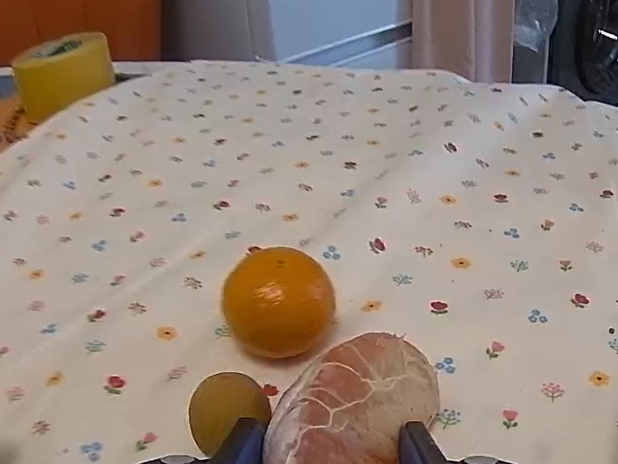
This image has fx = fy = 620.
If the aim is to nudge the yellow tape roll so it ends up further from the peeled pink pomelo segment, should the gripper contact the yellow tape roll on its right or left side from the camera's perspective? right
Suppose a depth sensor read the peeled pink pomelo segment as exactly as far away as the yellow tape roll, and the reading for the yellow tape roll was accurate. Was the reading for the peeled pink pomelo segment too high or too low? too high
In this photo, which way should my eyes move to go from the yellow tape roll to the round orange mandarin seen at (278, 303), right or left? right
Would the peeled pink pomelo segment have a bigger row number than the round orange mandarin seen at (278, 303) in an image array where row 0 is the top? yes
Does the yellow tape roll fail to be nearer the lens than the round orange mandarin seen at (278, 303)? yes
